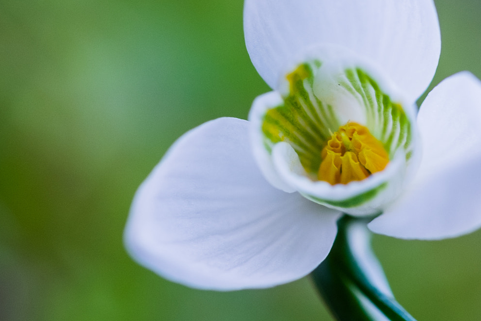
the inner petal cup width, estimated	11 millimeters
